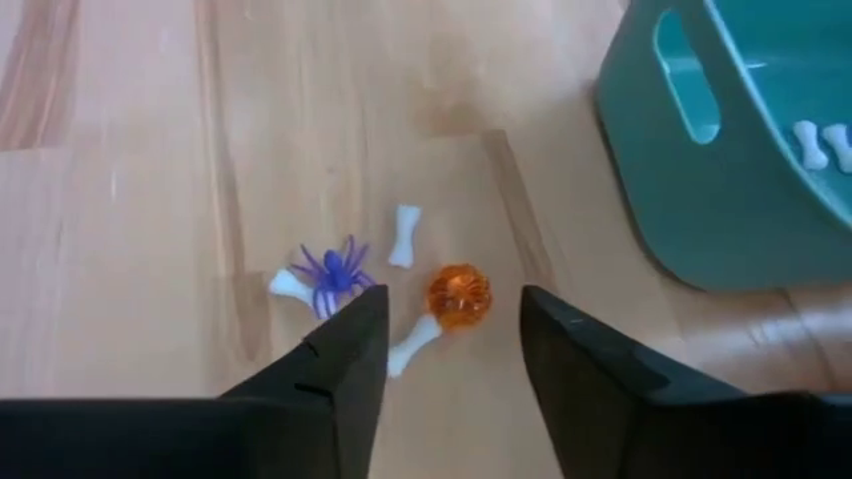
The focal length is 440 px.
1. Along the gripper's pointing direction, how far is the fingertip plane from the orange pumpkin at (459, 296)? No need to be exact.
approx. 4 cm
